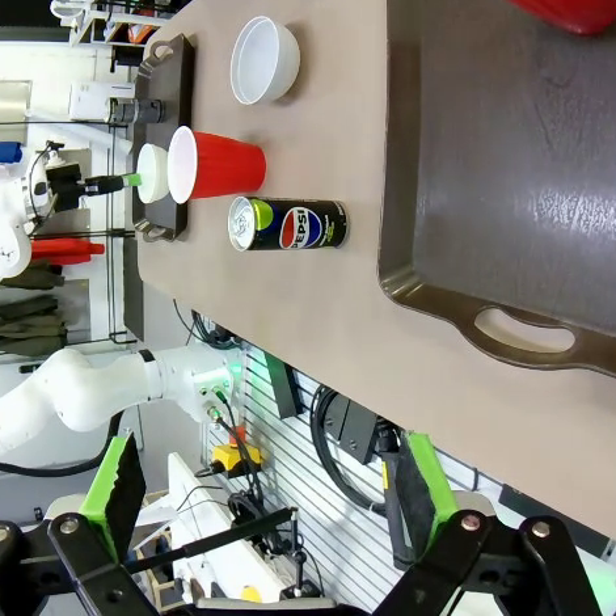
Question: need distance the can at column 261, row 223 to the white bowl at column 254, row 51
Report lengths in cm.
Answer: Approximately 28.6 cm.

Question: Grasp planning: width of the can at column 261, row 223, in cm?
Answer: Approximately 4.6 cm.

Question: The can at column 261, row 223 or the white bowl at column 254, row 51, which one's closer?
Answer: The can.

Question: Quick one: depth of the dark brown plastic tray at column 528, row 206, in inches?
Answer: Approximately 11.9 in.

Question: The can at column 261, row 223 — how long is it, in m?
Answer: Approximately 0.121 m.

